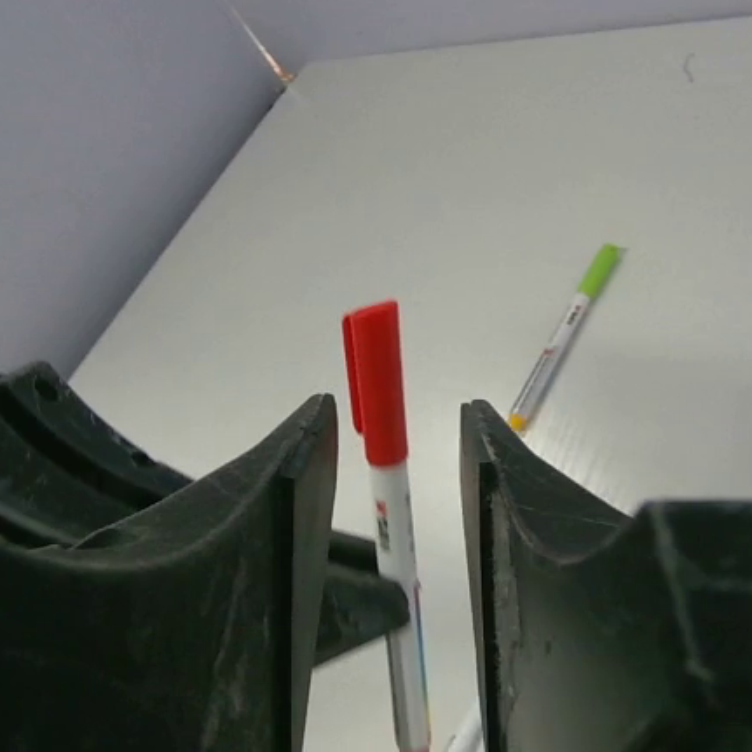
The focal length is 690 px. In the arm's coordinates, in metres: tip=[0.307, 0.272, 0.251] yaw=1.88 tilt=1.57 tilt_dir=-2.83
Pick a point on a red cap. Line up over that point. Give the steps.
Red cap: at (372, 351)
Spot straight below the gripper: (653, 660)
Gap right in the picture: about -0.009 m
Gap up in the picture: about 0.015 m
Picture right, in the arm's axes = (cos(yaw), sin(yaw)) = (cos(1.88), sin(1.88)) = (-0.304, 0.953)
Picture up, in the arm's axes = (-sin(yaw), cos(yaw)) = (-0.953, -0.304)
Move = gap right * picture right + gap up * picture up = -0.009 * (-0.304, 0.953) + 0.015 * (-0.953, -0.304) = (-0.012, -0.013) m
New position = tip + move = (0.307, 0.272) + (-0.012, -0.013) = (0.295, 0.259) m
Length of the move = sqrt((-0.012)^2 + (-0.013)^2) = 0.018 m
Lined up already (within 0.02 m)? 0.018 < 0.02, so yes
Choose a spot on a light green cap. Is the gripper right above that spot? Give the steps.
Light green cap: at (606, 259)
Spot straight below the gripper: (653, 660)
Gap right in the picture: about 0.022 m, after correcting for the viewing angle (in raw pixels, the point is left of the landing spot)
Gap up in the picture: about 0.240 m
Picture right, in the arm's axes = (cos(yaw), sin(yaw)) = (cos(1.88), sin(1.88)) = (-0.304, 0.953)
Picture up, in the arm's axes = (-sin(yaw), cos(yaw)) = (-0.953, -0.304)
Move = gap right * picture right + gap up * picture up = 0.022 * (-0.304, 0.953) + 0.240 * (-0.953, -0.304) = (-0.235, -0.052) m
New position = tip + move = (0.307, 0.272) + (-0.235, -0.052) = (0.072, 0.220) m
Length of the move = sqrt((-0.235)^2 + (-0.052)^2) = 0.241 m
Lined up (within 0.02 m)? 0.241 >= 0.02, so no
